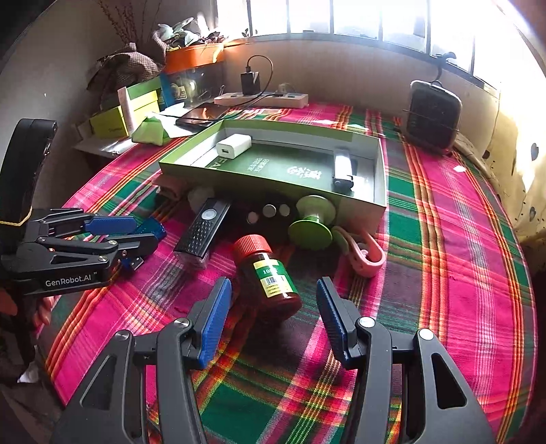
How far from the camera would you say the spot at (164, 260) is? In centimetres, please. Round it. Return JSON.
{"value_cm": 16}
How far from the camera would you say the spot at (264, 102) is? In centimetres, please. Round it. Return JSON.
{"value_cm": 46}
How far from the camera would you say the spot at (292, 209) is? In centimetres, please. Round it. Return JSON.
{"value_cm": 17}
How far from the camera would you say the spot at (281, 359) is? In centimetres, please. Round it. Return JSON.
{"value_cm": 11}
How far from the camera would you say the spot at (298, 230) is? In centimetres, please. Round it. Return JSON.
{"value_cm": 15}
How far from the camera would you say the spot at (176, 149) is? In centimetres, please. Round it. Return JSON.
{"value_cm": 23}
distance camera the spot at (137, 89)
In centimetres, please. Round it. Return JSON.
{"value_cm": 42}
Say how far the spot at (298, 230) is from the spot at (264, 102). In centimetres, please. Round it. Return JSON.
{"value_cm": 45}
